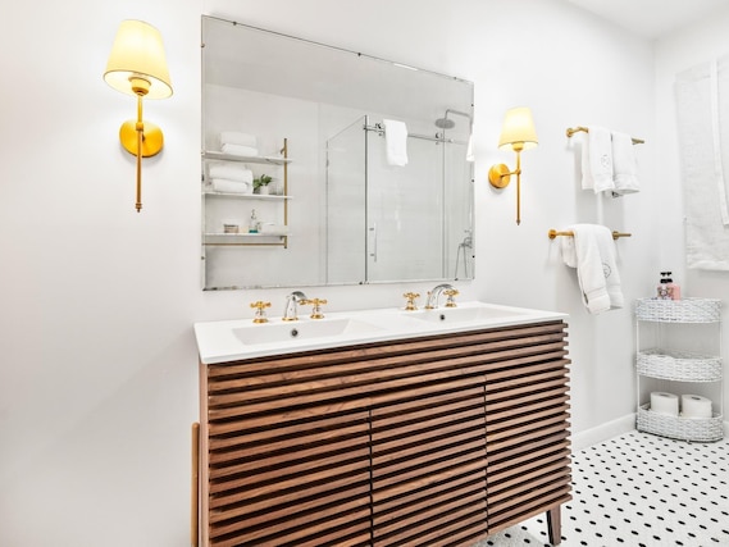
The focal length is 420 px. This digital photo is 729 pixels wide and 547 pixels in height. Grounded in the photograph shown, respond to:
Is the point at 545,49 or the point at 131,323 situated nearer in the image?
the point at 131,323

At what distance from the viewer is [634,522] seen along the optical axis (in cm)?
183

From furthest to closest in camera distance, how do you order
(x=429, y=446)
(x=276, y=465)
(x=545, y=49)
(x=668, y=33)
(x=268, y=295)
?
1. (x=668, y=33)
2. (x=545, y=49)
3. (x=268, y=295)
4. (x=429, y=446)
5. (x=276, y=465)

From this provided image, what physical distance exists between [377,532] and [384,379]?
47 centimetres

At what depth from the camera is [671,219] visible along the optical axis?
292cm

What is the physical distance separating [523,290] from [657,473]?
1.19 meters

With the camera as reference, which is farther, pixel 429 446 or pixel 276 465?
pixel 429 446

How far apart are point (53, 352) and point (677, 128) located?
3.70 meters

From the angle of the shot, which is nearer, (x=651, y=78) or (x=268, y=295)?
(x=268, y=295)

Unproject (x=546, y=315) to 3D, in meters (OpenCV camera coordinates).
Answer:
(0.73, 0.17, 1.69)

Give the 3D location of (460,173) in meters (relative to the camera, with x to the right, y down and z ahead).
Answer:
(0.48, -0.50, 2.12)

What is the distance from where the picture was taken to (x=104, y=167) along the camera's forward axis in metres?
1.38

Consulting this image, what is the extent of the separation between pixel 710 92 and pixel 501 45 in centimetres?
151

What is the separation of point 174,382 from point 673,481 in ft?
8.03

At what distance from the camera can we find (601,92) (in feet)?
8.86

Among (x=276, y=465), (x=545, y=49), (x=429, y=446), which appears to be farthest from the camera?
(x=545, y=49)

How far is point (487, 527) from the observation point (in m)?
1.53

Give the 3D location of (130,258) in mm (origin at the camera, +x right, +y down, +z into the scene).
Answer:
(-815, -53, 1426)

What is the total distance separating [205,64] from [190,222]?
587 mm

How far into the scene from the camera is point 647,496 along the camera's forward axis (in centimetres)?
203

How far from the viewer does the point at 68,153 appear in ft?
4.38

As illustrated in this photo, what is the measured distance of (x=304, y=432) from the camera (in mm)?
1154

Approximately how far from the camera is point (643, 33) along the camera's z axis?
9.56 ft
